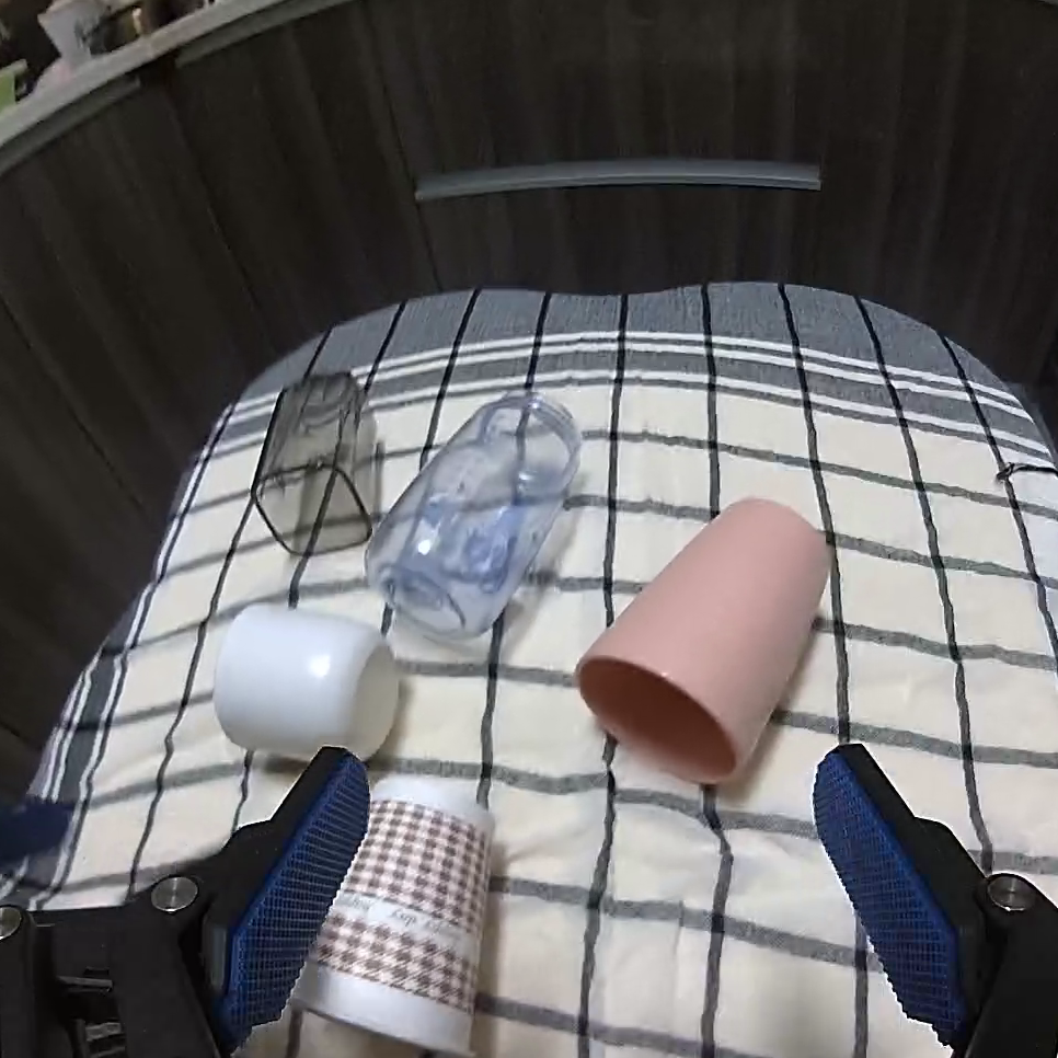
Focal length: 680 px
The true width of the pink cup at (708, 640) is 70 millimeters.
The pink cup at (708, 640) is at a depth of 234 millimeters.
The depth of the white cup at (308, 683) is 252 millimeters.
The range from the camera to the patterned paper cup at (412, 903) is 200 millimeters.
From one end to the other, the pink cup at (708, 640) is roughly 122 millimeters.
